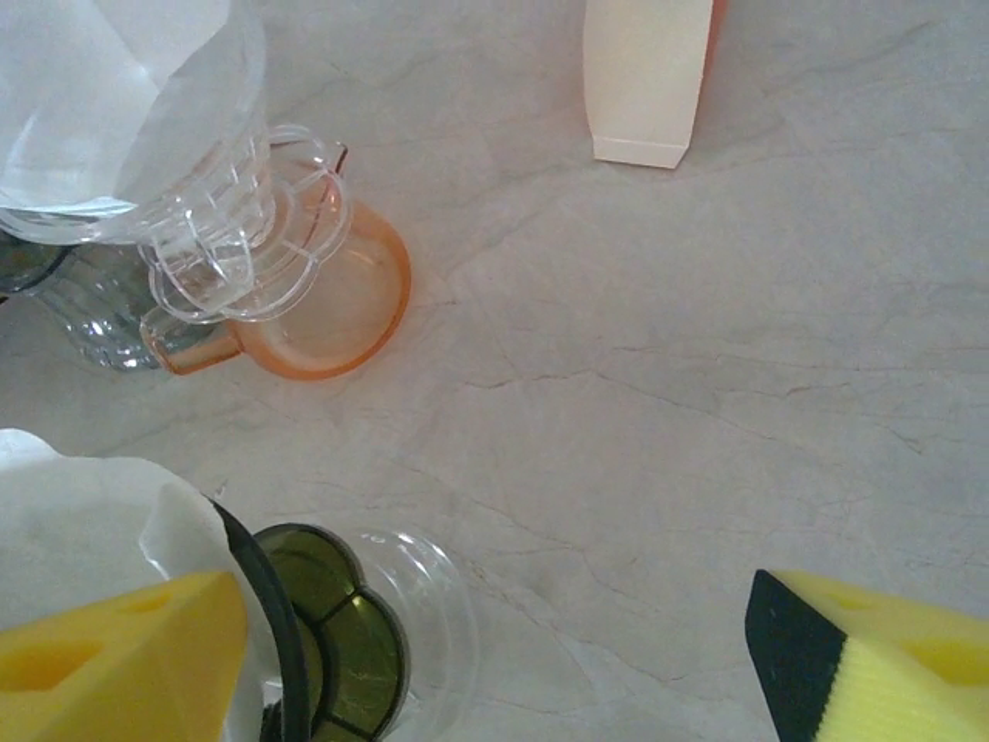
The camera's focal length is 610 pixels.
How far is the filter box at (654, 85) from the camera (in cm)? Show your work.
Actual span ≈ 5.9 cm
Opposite edges: (583, 85), (702, 85)
Apparent span = 702 - 583 = 119 px
Distance from the camera = focal length * actual span / apparent span = 610 * 5.9 / 119 = 30.2 cm
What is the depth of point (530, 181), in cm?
34.5
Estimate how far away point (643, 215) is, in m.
0.324
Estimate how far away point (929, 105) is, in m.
0.311
